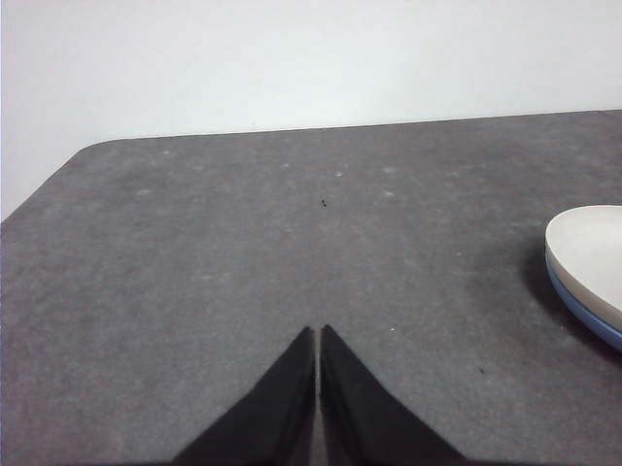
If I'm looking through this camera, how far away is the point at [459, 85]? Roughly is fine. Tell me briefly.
Close to 71 cm.

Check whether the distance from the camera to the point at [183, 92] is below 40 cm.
No

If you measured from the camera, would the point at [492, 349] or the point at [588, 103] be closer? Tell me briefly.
Closer: the point at [492, 349]

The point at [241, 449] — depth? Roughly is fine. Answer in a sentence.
That's 7 cm.

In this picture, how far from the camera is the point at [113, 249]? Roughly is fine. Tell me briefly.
41 cm.

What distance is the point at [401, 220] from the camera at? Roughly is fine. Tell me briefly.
Depth: 45 cm.

